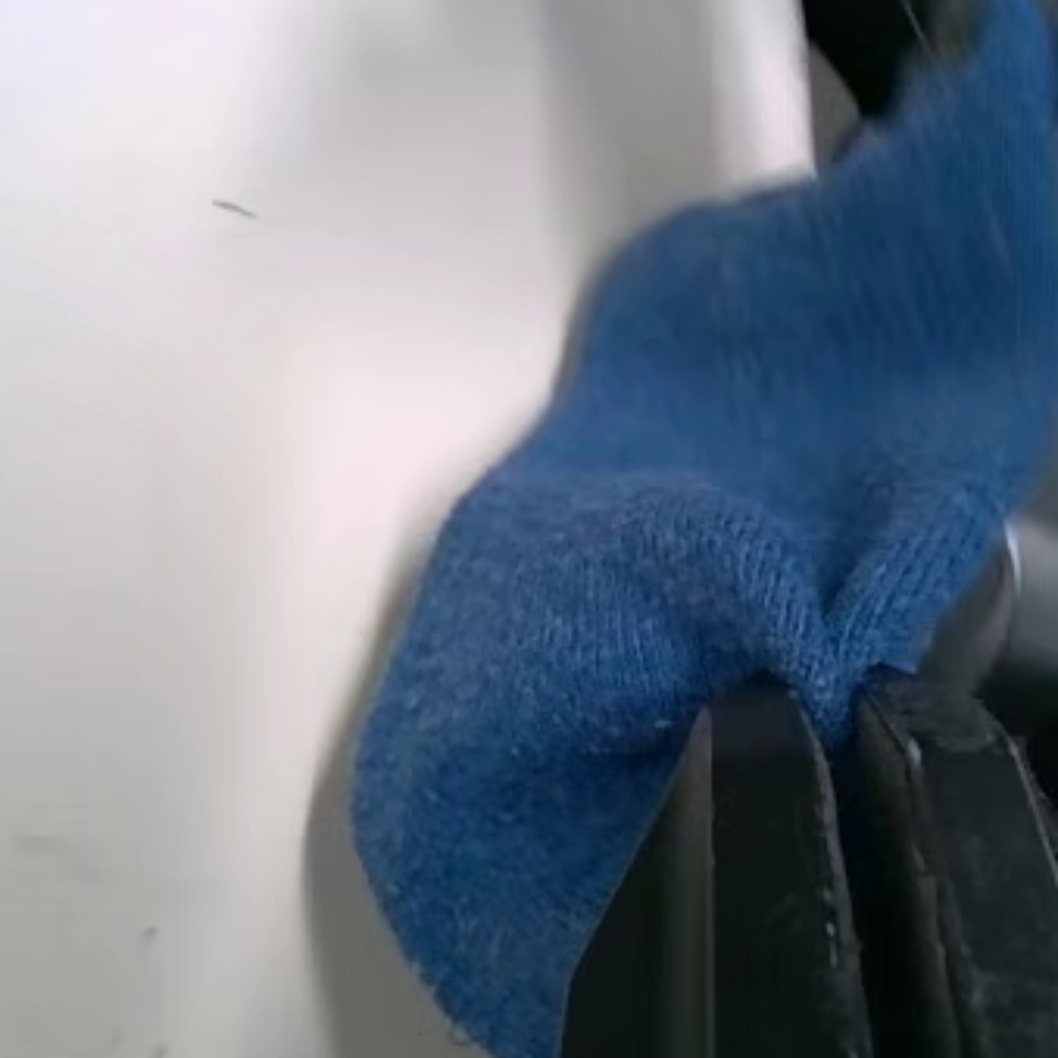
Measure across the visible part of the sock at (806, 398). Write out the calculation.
True span ≈ 11.2 cm
Endpoints: (416, 965), (1047, 50)
Span in pixels = sqrt((1047 - 416)^2 + (965 - 50)^2) = 1111 px
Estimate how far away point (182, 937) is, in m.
0.126
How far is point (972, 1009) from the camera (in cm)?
6.0
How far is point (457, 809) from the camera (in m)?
0.116
